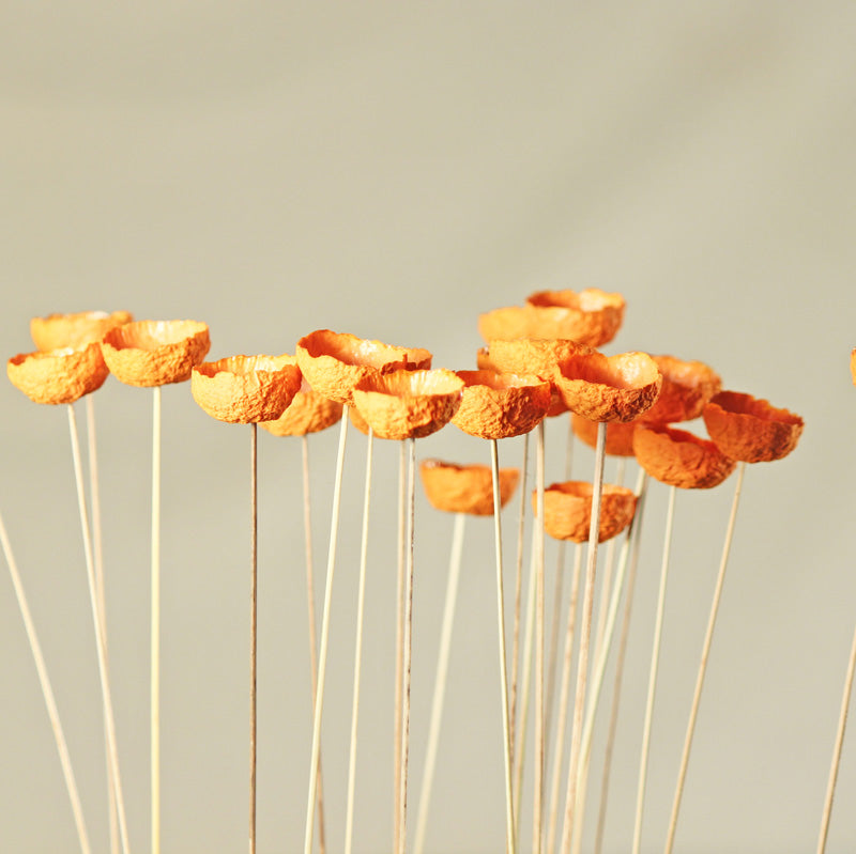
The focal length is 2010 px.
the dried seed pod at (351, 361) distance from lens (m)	0.82
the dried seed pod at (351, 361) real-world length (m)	0.05
